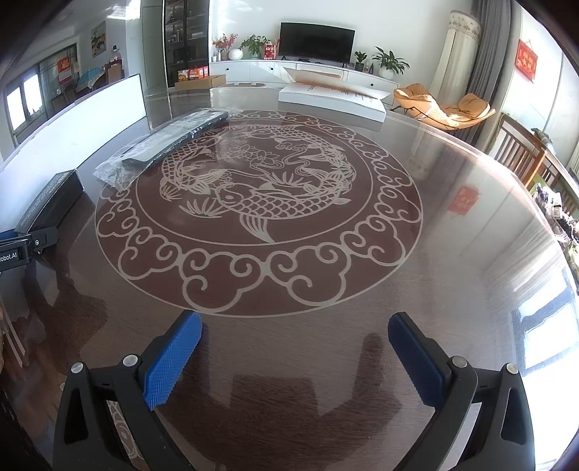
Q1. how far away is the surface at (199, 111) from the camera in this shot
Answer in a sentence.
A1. The surface at (199, 111) appears at a camera distance of 28 cm.

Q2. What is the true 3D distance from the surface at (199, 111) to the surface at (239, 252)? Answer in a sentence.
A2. The surface at (199, 111) and the surface at (239, 252) are 28 cm apart.

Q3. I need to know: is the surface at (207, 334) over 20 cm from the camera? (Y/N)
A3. N

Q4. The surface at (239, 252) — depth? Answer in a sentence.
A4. From where the picture was taken, the surface at (239, 252) is about 14 cm away.

